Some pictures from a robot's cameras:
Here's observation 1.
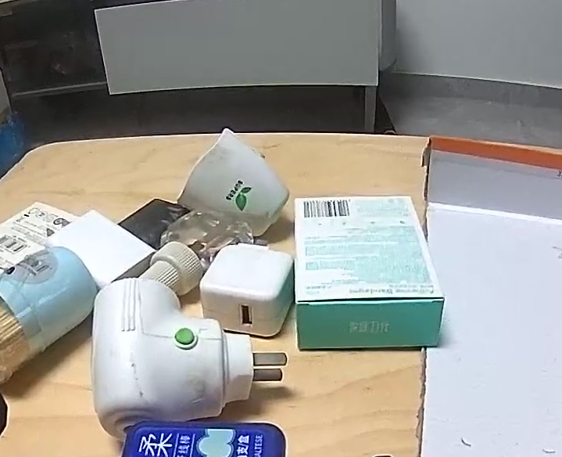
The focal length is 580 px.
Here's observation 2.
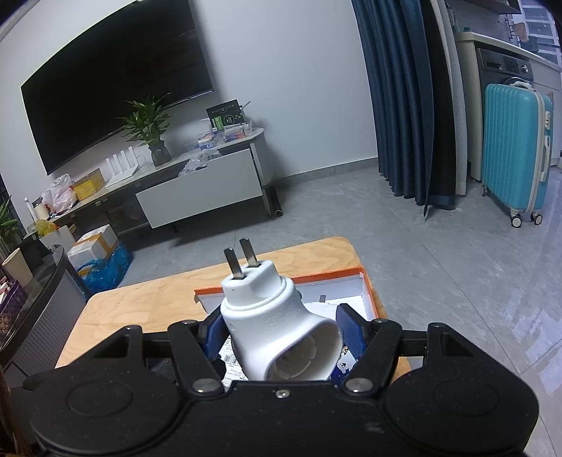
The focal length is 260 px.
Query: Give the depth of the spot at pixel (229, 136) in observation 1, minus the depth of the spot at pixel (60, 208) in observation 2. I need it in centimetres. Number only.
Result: -85.2
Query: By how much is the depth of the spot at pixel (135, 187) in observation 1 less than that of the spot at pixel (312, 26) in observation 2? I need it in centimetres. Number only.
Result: 65.0
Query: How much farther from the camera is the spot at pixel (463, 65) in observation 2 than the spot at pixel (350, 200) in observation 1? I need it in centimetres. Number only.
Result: 56.1
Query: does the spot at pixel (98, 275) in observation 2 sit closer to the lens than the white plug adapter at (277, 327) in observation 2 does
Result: nope
